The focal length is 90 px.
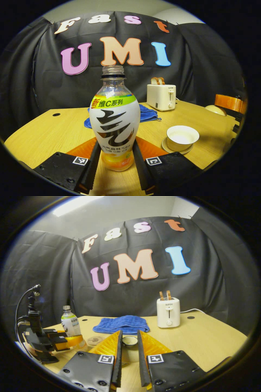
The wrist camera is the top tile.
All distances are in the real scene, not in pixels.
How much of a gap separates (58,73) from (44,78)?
182 mm

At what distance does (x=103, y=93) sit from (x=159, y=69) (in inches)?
34.93

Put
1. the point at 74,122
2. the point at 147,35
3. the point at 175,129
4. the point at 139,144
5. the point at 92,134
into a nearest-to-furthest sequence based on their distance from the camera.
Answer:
the point at 139,144
the point at 175,129
the point at 92,134
the point at 74,122
the point at 147,35

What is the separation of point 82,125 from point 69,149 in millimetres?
167

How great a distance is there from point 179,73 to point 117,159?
3.586 feet

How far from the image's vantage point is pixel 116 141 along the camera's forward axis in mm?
92

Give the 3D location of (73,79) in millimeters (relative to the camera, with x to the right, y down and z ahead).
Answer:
(-517, -196, 662)

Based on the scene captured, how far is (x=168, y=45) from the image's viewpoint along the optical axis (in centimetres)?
82.0

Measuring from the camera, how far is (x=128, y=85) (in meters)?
0.79

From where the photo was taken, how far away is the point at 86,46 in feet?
2.02

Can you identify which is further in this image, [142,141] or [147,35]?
[147,35]

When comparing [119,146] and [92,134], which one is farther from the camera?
[92,134]

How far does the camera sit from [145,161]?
6.7 centimetres

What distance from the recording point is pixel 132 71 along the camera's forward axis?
77.9 cm

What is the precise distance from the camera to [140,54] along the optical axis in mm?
762

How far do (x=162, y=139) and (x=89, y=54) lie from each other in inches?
34.03

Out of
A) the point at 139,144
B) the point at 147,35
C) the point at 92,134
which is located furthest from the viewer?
the point at 147,35

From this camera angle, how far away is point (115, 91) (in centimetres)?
9.6

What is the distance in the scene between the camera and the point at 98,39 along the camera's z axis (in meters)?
0.62

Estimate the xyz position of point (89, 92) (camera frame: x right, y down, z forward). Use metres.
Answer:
(-0.371, -0.059, 0.718)

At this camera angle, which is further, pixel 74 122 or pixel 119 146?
pixel 74 122

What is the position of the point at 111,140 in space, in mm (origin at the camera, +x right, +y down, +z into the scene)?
(-21, 57, 91)

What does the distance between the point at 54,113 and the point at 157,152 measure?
66.6 centimetres
